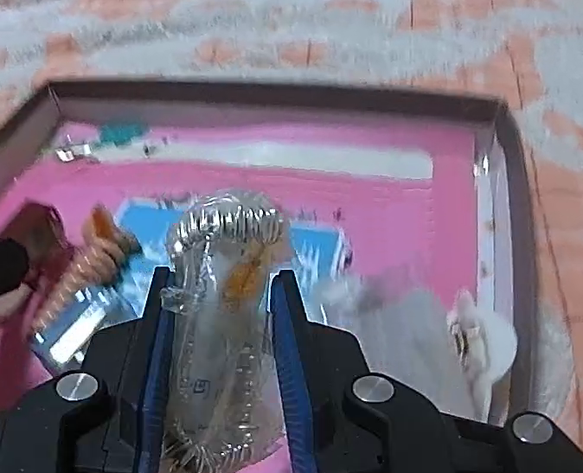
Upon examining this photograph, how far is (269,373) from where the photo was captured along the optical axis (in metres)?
0.12

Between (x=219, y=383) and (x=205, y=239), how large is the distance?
1.24 inches

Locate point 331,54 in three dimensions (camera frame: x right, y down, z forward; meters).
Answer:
(0.032, -0.134, 0.380)

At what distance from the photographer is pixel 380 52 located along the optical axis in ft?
1.25

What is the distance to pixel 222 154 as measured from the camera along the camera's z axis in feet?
1.03

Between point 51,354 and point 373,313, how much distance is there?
0.13m

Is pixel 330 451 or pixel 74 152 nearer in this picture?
pixel 330 451

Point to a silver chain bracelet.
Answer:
(219, 329)

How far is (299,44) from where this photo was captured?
0.40 m

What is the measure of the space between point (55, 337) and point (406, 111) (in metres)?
0.22

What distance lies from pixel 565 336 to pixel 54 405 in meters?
0.20

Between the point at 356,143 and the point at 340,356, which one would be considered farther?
the point at 356,143

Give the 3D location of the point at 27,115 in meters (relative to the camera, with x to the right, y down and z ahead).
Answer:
(-0.179, -0.079, 0.321)

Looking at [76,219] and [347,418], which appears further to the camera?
[76,219]

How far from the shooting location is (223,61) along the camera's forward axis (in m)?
0.39

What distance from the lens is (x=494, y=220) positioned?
26.0 centimetres

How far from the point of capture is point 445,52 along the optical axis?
14.76 inches

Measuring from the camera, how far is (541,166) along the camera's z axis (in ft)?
0.92
